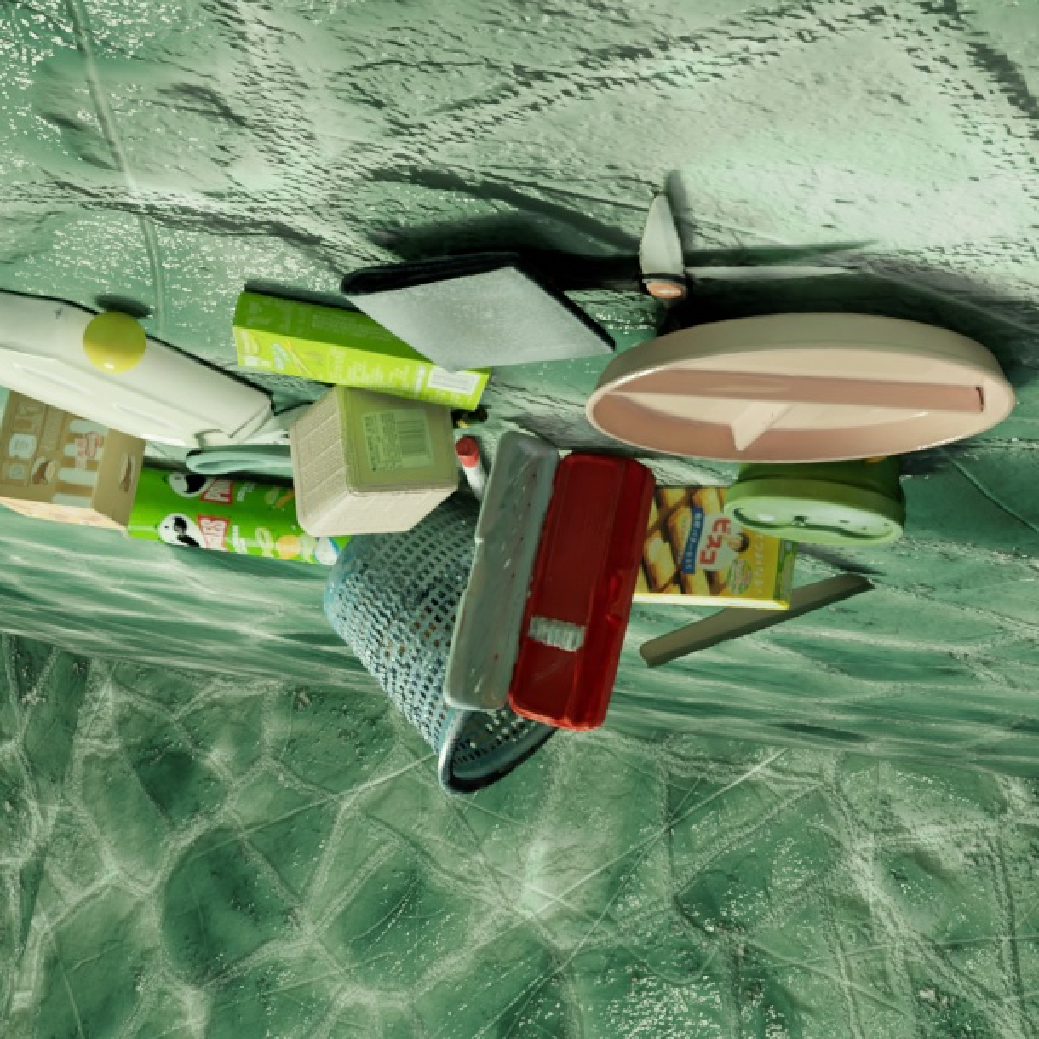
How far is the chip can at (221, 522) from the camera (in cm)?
144.3
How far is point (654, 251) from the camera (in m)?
0.787
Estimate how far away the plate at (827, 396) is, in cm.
85.8
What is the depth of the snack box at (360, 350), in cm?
96.6
